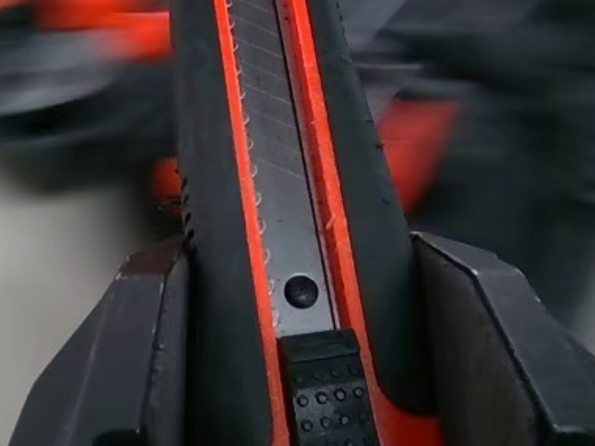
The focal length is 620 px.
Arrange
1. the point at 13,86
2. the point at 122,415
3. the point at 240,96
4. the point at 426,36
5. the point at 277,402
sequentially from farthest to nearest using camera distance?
the point at 426,36 → the point at 13,86 → the point at 240,96 → the point at 277,402 → the point at 122,415

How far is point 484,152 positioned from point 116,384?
18.9cm

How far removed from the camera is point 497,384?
0.065 metres

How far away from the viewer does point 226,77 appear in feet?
0.336

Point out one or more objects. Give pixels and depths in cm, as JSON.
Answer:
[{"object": "knife", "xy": [268, 161], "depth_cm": 9.6}]

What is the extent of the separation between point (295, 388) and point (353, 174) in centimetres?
3.5

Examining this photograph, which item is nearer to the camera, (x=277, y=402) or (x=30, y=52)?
(x=277, y=402)

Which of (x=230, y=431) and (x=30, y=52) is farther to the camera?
(x=30, y=52)

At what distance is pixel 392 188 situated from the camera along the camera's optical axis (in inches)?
3.81

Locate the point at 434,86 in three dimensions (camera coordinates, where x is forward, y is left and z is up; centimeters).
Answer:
(23.7, -5.1, 5.1)

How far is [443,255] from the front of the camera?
3.25 inches

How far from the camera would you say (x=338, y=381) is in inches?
3.08

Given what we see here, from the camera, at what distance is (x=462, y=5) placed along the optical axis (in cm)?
27.6

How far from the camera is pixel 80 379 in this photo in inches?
2.39

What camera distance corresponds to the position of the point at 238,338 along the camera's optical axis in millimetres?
80

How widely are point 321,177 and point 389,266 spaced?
0.017m

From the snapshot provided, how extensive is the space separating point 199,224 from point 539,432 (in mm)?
51

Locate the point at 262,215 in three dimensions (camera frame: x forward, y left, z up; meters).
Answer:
(0.092, 0.005, 0.001)
